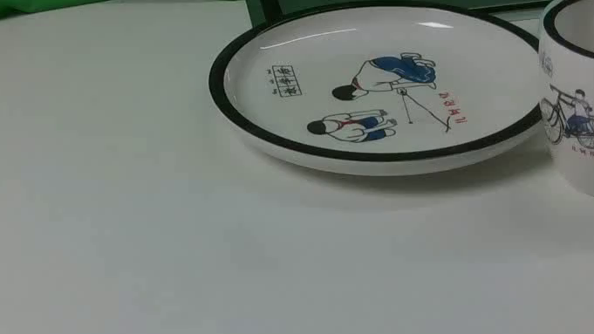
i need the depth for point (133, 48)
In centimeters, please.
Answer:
~52.7 centimeters
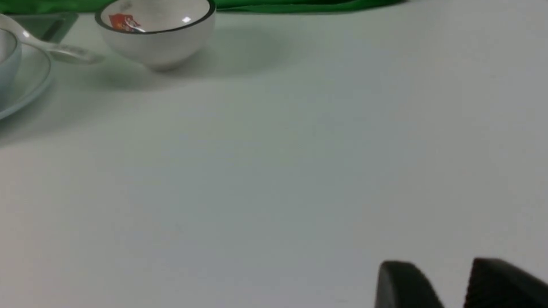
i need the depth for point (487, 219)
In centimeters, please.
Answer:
~33.1 centimeters
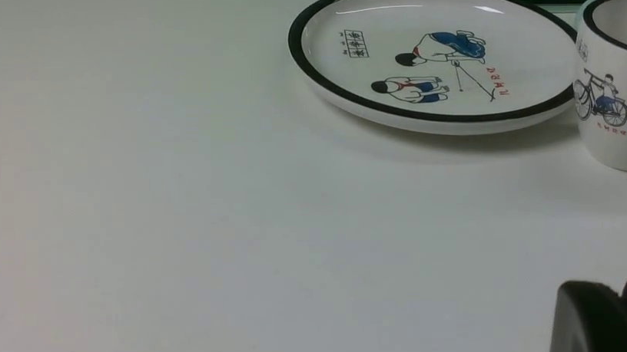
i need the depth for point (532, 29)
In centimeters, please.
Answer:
~45.7 centimeters
